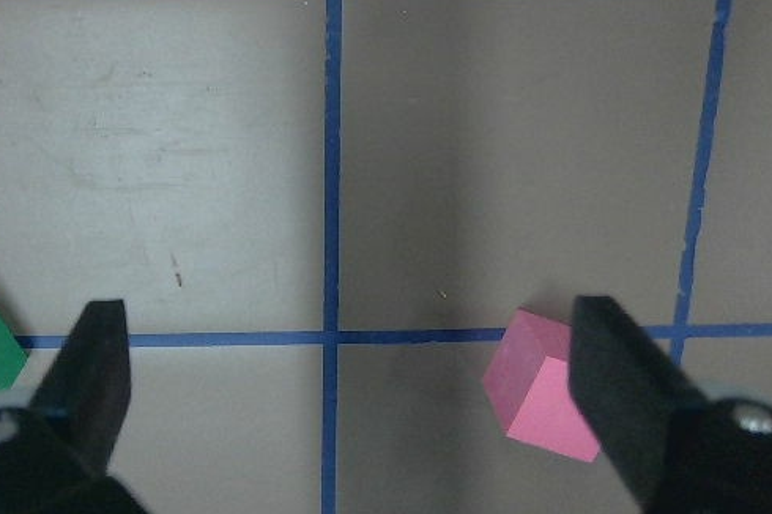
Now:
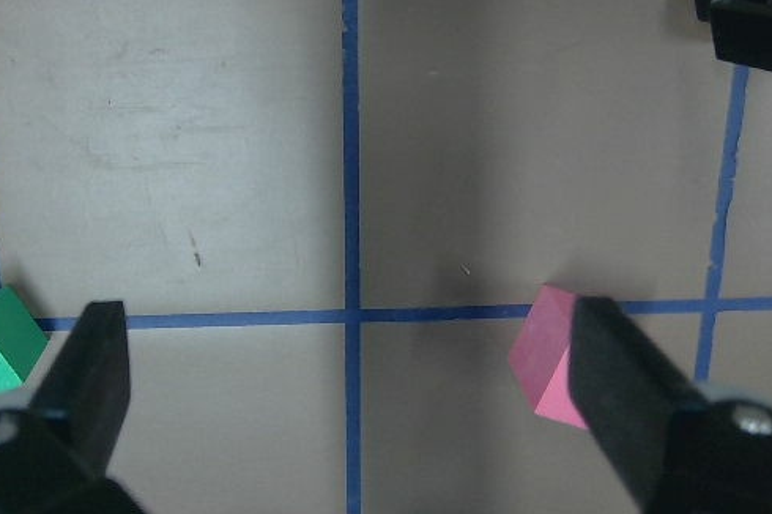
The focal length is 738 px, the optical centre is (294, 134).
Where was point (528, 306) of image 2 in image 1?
[502, 330]
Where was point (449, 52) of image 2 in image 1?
[429, 81]
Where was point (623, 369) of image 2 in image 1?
on the gripper
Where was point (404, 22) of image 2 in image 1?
[385, 51]
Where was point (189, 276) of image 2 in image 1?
[170, 296]
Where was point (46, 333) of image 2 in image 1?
[25, 350]
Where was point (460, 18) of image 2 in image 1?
[441, 48]
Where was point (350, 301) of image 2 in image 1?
[328, 323]
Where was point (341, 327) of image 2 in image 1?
[319, 348]
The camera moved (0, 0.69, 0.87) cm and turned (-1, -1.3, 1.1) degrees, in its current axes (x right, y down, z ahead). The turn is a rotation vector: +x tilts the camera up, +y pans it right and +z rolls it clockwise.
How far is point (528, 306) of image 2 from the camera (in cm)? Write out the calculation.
In image 1: (502, 330)
Lens distortion: small
With the camera's turn undone = (502, 330) rotated by (1, 1.3, -1.1) degrees = (523, 313)
Parallax in y = 313 − 306 = 7 px, too small to triangulate
Depth by eye ≈ 49.0 cm
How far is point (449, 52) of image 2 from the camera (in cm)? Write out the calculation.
In image 1: (429, 81)
Lens distortion: small
With the camera's turn undone = (429, 81) rotated by (1, 1.3, -1.1) degrees = (445, 65)
Parallax in y = 65 − 52 = 13 px
Pixels from centre = 65 − 134 = -69 px
Depth = (focal length × move down − pixels from centre × move ahead) ÷ parallax = (738 × 0.69 − (-69) × 0.87) ÷ 13 = (509.22 − (-60.03)) ÷ 13 = 569.25 ÷ 13 = 43.8 cm
